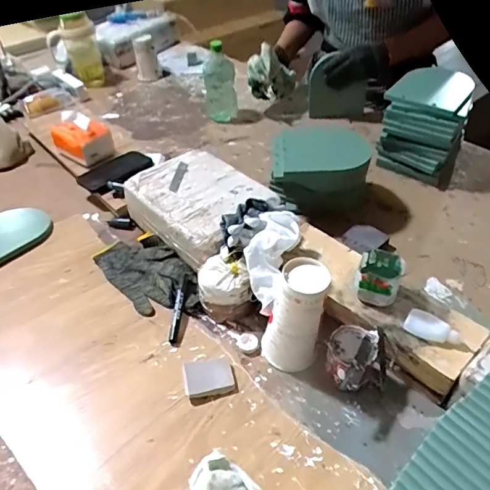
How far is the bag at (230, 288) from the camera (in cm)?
70.1
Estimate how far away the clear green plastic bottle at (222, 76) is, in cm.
108.8
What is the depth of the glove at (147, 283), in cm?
77.5
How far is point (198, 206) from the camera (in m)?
0.803
